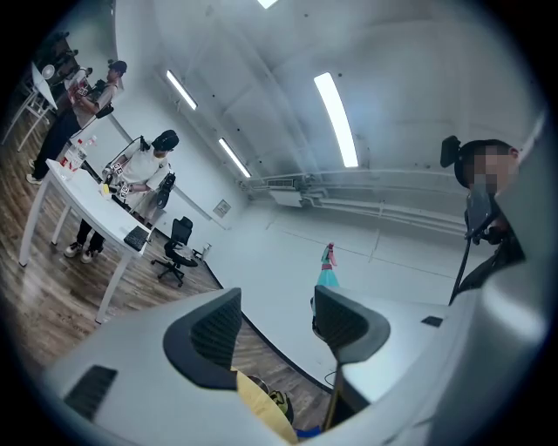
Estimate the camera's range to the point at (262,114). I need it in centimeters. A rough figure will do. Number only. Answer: 256
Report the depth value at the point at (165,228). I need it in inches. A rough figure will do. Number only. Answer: 144
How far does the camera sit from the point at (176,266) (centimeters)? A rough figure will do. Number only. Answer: 218
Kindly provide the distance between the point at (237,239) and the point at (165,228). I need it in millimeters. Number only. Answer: 2578
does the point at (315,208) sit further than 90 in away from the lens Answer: Yep.
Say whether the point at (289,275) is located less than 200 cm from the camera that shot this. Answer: Nope.
